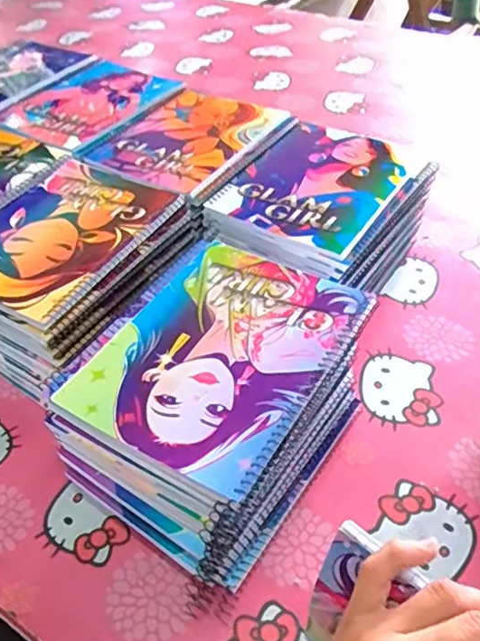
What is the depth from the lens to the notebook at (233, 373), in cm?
39.5
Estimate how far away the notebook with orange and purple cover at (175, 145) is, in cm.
62.9
